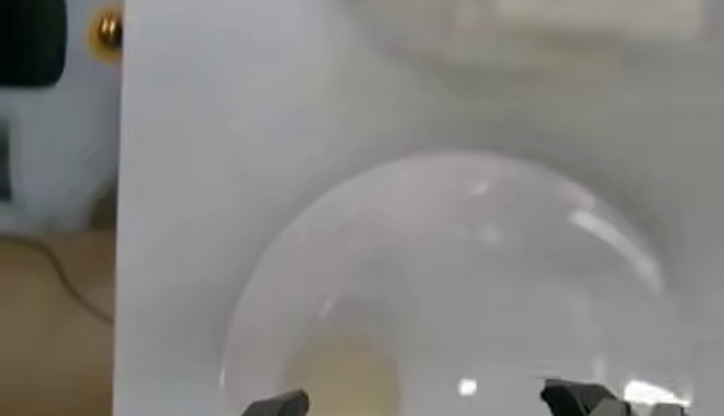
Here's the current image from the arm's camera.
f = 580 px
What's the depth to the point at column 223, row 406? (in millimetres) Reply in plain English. 363 mm from the camera.
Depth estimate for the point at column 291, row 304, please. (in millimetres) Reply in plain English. Somewhere near 375 mm.
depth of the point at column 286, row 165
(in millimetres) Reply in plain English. Depth: 396 mm.
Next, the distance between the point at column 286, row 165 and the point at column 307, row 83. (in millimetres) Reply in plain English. They're about 58 mm apart.
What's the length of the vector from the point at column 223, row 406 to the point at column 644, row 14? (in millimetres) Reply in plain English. approx 395 mm
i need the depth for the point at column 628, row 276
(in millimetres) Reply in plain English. Around 385 mm.
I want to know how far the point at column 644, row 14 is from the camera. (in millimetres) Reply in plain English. 413 mm from the camera.
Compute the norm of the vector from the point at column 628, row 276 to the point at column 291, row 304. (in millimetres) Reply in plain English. 230 mm
